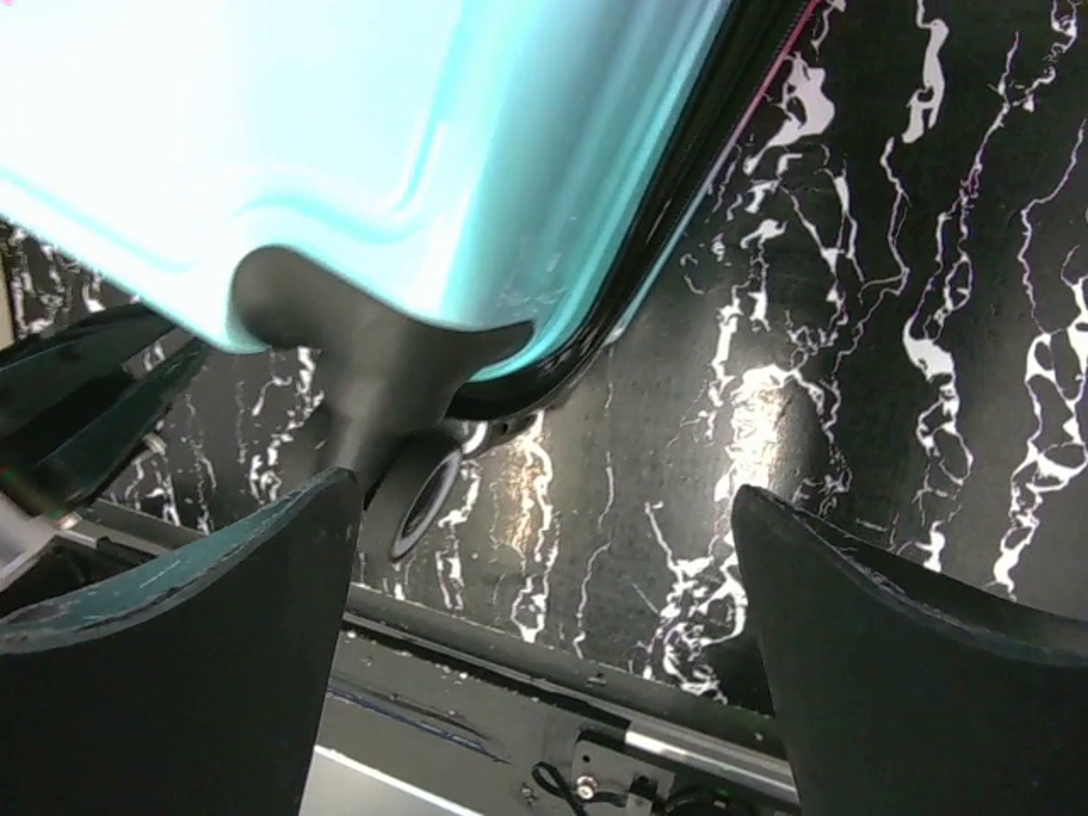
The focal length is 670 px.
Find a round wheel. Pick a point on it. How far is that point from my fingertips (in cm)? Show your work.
Where the fingertips would meet: pixel (542, 502), depth: about 14.9 cm
Round wheel: pixel (420, 476), depth: about 23.2 cm
Forward = object depth - fingertip depth = 23.2 - 14.9 = 8.3 cm
Right of the fingertips: about -4.3 cm
Down from the fingertips: about 0.2 cm
Total distance = sqrt(forward^2 + right^2 + down^2) = sqrt(8.3^2 + (-4.3)^2 + 0.2^2) = 9.3 cm
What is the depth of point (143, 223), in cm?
19.9
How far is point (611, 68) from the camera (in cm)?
17.3
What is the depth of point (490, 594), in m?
0.464
